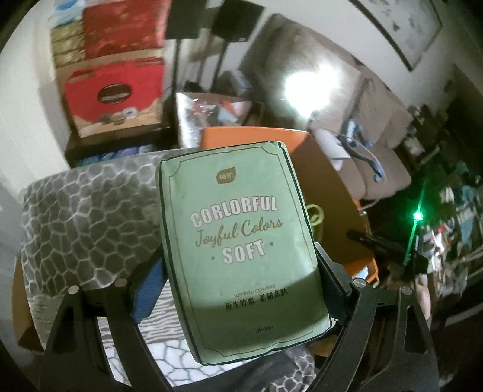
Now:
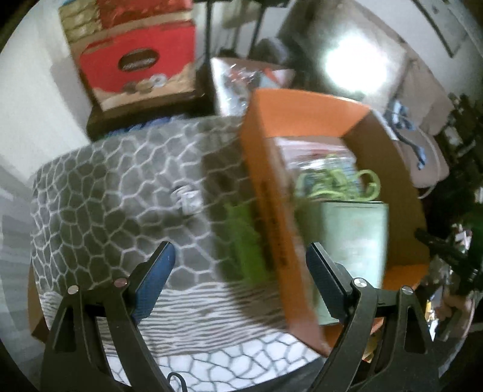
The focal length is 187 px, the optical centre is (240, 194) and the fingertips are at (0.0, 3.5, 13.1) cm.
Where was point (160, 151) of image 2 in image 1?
[134, 176]
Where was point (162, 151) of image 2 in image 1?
[136, 177]
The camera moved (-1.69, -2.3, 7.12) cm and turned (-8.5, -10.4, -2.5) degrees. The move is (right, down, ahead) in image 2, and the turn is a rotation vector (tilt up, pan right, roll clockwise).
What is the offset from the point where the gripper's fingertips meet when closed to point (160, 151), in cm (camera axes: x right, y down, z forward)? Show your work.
Same point in image 1: (134, 176)
Lens distortion: too large to triangulate
Estimated depth ~ 24.5 cm
Right of the camera ~ -11.4 cm
Down from the camera ~ -6.2 cm
From the fingertips = (right, down, depth) - fingertips = (-11.4, -6.2, 24.5) - (0.0, 3.5, 13.1) = (-11.4, -9.7, 11.4) cm
Would the fingertips close on that exact spot? no
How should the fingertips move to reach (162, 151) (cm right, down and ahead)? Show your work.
Same point in image 1: (136, 177)
Lens distortion: too large to triangulate
Estimated depth ~ 24.6 cm
Right of the camera ~ -11.1 cm
Down from the camera ~ -6.2 cm
From the fingertips = (right, down, depth) - fingertips = (-11.1, -6.2, 24.6) - (0.0, 3.5, 13.1) = (-11.1, -9.7, 11.5) cm
Would the fingertips close on that exact spot? no
